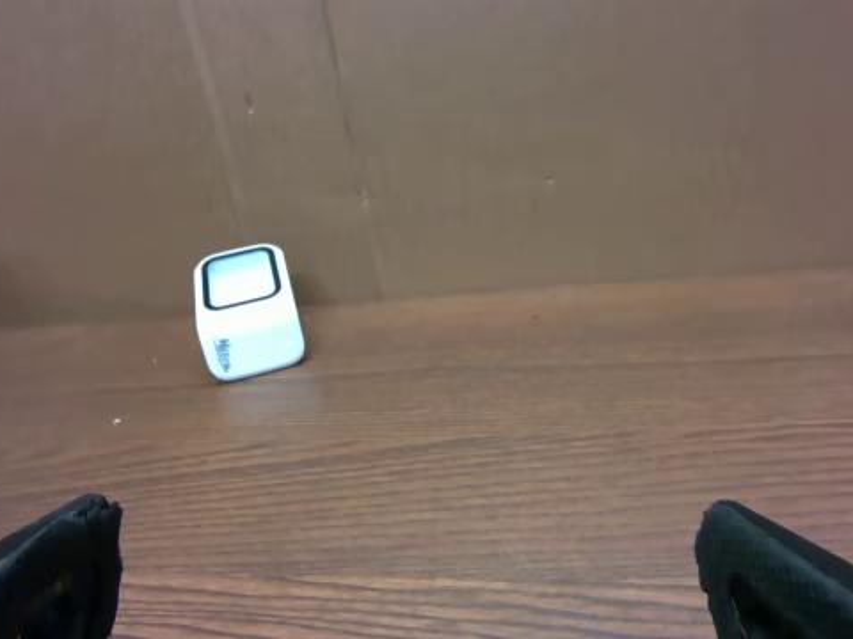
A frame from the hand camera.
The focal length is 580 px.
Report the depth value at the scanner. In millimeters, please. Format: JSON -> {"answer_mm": 519}
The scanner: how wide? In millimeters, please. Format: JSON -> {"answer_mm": 89}
